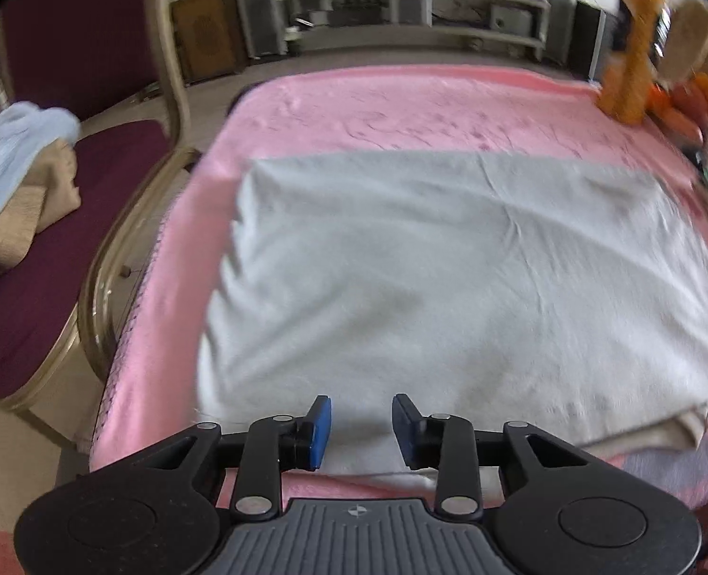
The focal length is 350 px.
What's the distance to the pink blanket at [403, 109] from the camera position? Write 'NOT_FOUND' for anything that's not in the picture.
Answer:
14.5 inches
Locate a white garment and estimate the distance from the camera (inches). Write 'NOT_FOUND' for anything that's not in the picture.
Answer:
[451, 279], 7.7 inches
